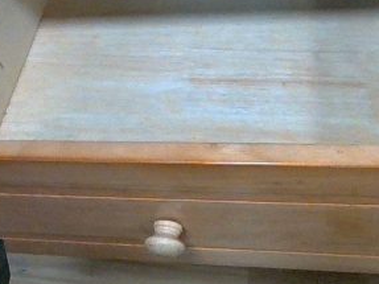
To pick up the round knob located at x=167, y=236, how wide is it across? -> 2.1 centimeters
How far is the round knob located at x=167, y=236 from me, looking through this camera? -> 33.6 centimeters
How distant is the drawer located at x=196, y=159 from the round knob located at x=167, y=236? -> 7.6 centimeters
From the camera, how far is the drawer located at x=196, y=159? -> 28.3 centimeters
